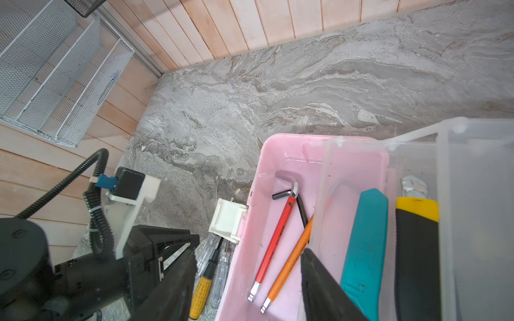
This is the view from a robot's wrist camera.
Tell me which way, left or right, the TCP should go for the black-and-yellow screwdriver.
left
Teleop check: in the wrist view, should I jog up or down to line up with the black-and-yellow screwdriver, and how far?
down 0.220 m
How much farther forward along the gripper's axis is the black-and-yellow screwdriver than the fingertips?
0.107 m
